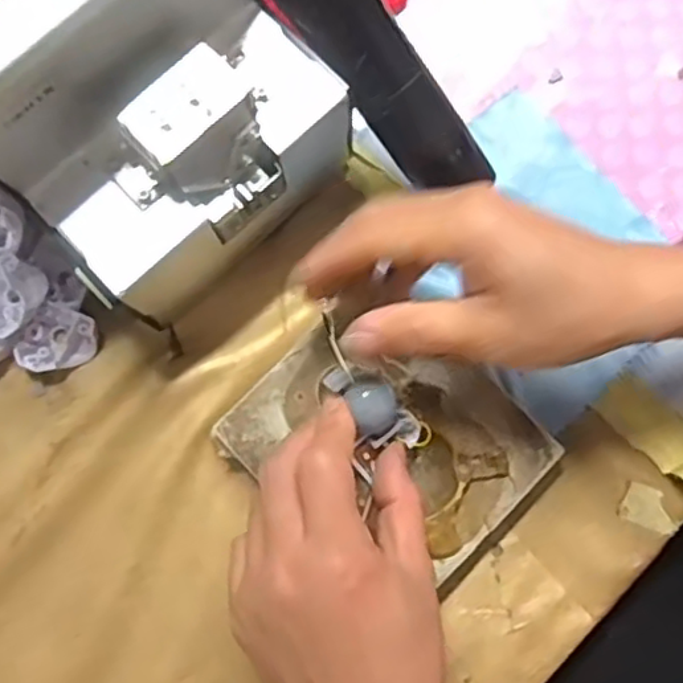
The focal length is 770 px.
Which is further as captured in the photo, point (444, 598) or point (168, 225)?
point (444, 598)

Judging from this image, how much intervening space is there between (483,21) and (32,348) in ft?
0.914

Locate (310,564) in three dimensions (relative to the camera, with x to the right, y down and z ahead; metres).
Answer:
(-0.010, 0.076, 0.268)

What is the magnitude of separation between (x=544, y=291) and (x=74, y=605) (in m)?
0.252

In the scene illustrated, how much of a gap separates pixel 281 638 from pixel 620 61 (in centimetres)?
31.8

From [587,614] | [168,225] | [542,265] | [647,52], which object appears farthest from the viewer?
[647,52]

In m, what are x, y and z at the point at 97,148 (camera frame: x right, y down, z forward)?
(-0.096, -0.076, 0.302)

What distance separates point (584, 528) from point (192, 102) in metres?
0.251

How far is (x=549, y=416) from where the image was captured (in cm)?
36.0

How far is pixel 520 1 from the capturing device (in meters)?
0.394

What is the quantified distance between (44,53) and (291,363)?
0.525ft

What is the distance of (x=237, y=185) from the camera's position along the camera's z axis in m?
0.307

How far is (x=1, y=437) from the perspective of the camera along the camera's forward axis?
0.371 m

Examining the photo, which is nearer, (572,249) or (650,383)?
(572,249)

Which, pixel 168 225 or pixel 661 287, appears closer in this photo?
pixel 661 287

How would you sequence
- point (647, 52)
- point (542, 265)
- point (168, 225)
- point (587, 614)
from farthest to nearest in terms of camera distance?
point (647, 52) → point (587, 614) → point (168, 225) → point (542, 265)

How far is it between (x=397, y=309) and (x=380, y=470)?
7.6cm

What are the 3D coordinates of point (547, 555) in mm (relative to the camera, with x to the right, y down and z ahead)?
(93, 96, 355)

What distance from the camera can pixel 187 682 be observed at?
0.354m

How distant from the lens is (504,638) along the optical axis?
0.350 metres

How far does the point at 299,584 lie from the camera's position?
0.269m

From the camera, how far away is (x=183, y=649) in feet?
1.170

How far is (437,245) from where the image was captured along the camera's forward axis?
0.860ft
